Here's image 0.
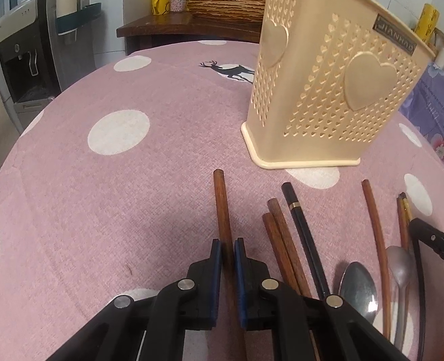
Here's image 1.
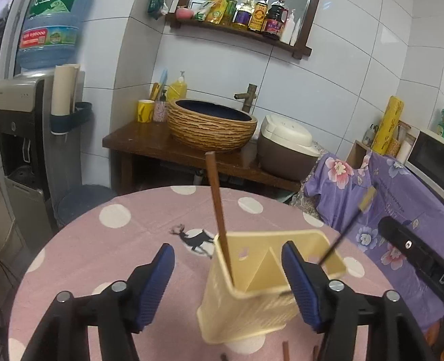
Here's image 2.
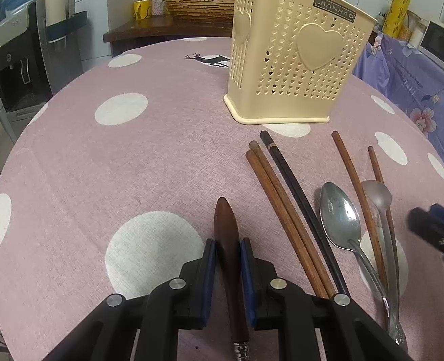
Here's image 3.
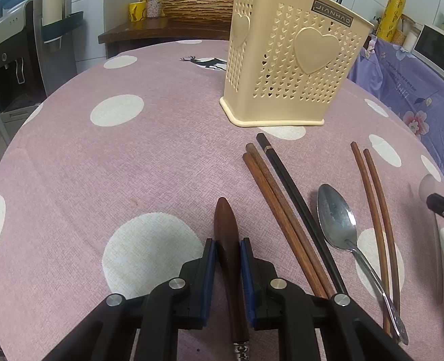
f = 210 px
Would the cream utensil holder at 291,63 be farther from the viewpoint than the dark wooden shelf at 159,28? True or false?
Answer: False
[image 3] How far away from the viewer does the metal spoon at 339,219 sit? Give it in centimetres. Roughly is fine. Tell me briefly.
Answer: Estimated at 14 centimetres.
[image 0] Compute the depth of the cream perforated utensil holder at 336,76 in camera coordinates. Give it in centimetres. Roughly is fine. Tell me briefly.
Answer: The depth is 11 centimetres.
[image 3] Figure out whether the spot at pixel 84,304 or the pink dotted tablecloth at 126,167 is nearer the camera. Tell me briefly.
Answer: It looks like the spot at pixel 84,304 is nearer.
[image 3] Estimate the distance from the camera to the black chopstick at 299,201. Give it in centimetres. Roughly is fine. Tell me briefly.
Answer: Its depth is about 16 centimetres.
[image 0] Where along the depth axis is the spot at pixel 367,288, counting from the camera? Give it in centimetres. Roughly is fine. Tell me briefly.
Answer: Around 10 centimetres.
